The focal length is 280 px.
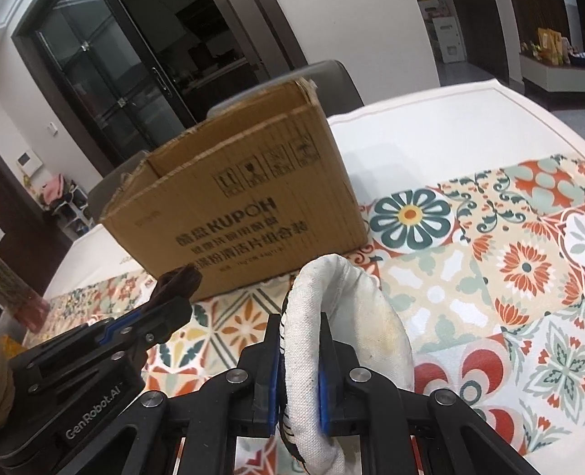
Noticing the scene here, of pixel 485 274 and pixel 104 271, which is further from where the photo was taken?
pixel 104 271

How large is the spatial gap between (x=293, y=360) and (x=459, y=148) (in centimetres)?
36.4

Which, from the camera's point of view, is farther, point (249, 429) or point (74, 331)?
point (74, 331)

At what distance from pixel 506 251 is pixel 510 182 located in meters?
0.102

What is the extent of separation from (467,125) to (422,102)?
0.134m

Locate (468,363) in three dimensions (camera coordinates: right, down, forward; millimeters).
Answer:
(127, 90, 158)

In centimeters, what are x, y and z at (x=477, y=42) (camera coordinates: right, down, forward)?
(193.6, -210.2, 192.8)

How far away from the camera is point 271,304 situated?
0.902 feet

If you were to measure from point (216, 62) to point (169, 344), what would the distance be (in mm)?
3742

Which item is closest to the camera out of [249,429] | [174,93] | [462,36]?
[249,429]

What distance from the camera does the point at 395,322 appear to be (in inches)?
5.25

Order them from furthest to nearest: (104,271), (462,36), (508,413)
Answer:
1. (462,36)
2. (104,271)
3. (508,413)

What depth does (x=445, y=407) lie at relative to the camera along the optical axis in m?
0.059

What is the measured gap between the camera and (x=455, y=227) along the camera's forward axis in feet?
0.792

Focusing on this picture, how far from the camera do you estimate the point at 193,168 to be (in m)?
0.201

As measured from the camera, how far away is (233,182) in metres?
0.212

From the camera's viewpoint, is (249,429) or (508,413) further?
(508,413)

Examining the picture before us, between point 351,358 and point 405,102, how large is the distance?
524mm

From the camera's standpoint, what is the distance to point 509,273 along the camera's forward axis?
0.184 m

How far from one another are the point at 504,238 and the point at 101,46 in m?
1.957

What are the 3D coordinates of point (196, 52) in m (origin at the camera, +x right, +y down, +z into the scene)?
(-1.267, -2.442, 2.944)

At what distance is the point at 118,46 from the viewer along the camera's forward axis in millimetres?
1096

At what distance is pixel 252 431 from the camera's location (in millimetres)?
63
